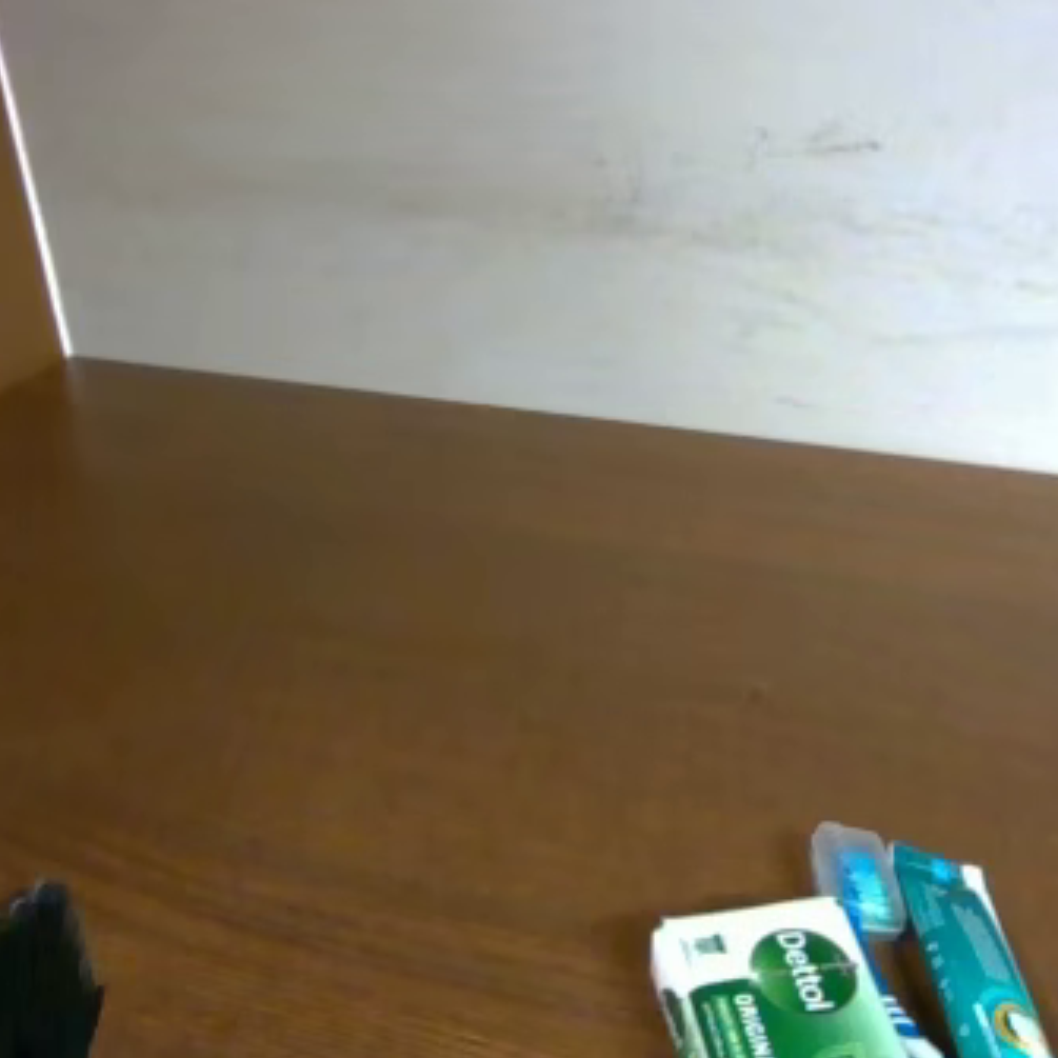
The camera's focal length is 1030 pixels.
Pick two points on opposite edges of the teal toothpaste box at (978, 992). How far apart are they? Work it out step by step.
True size ≈ 2.3 cm
Edge pixels: (941, 1007), (1018, 977)
Size in the image = √((1018 - 941)² + (1007 - 977)²) = 83 px
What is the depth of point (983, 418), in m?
0.60
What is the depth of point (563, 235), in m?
0.62
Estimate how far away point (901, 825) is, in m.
0.35
